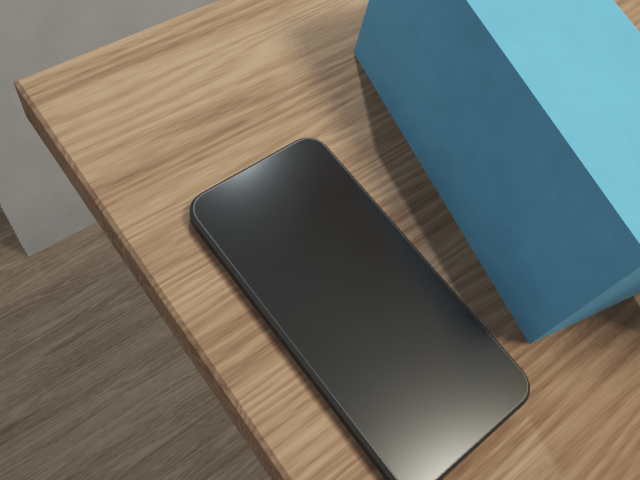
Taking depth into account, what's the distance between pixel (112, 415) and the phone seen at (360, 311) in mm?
816 millimeters.

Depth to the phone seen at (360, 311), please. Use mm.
267 millimeters.

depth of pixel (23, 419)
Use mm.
956 millimeters.

